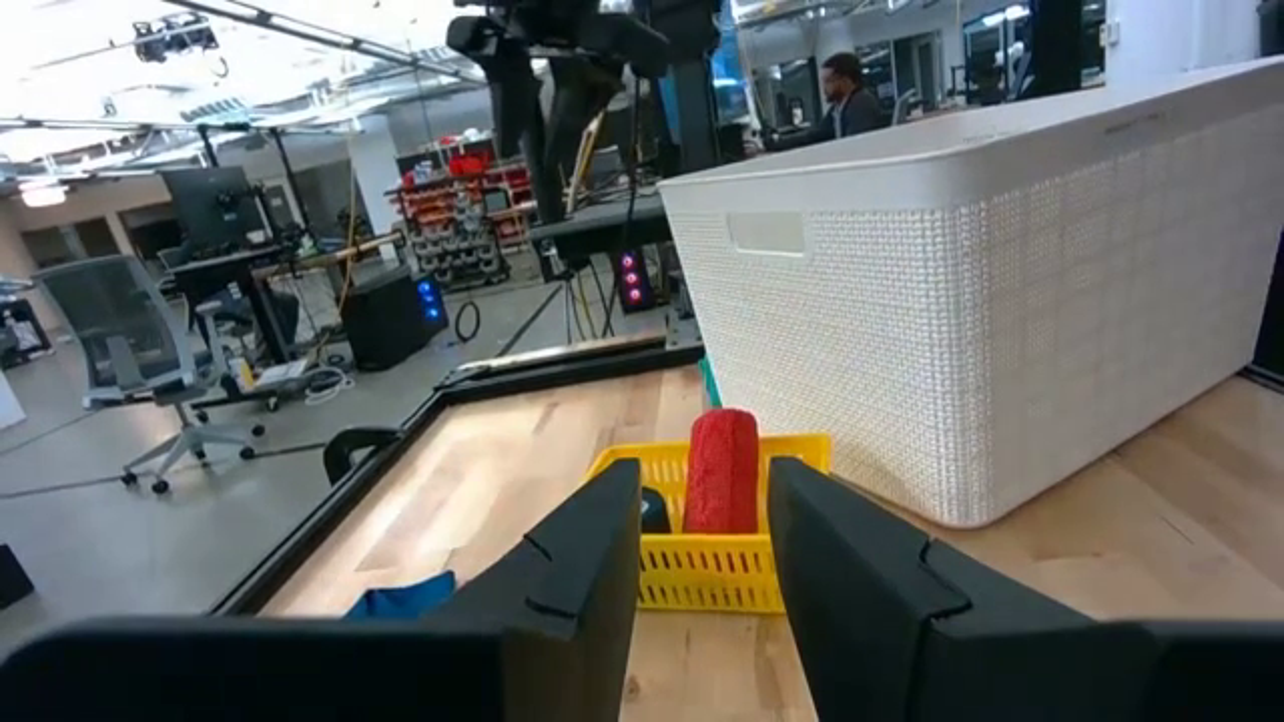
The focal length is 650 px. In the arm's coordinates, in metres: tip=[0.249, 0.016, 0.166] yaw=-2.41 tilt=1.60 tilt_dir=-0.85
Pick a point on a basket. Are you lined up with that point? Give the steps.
Basket: at (701, 562)
Where the gripper would land if lowered straight down: below the image
Gap right in the image ≈ -0.015 m
Gap up in the image ≈ 0.197 m
Image right, in the arm's axes = (cos(yaw), sin(yaw)) = (cos(-2.41), sin(-2.41)) = (-0.744, -0.668)
Image up, in the arm's axes = (-sin(yaw), cos(yaw)) = (0.668, -0.744)
Move = gap right * image right + gap up * image up = -0.015 * (-0.744, -0.668) + 0.197 * (0.668, -0.744) = (0.143, -0.137) m
Goal = tip + move = (0.249, 0.016) + (0.143, -0.137) = (0.392, -0.121) m
Length of the move = sqrt(0.143^2 + (-0.137)^2) = 0.198 m
Lined up (within 0.02 m)? 0.198 >= 0.02, so no
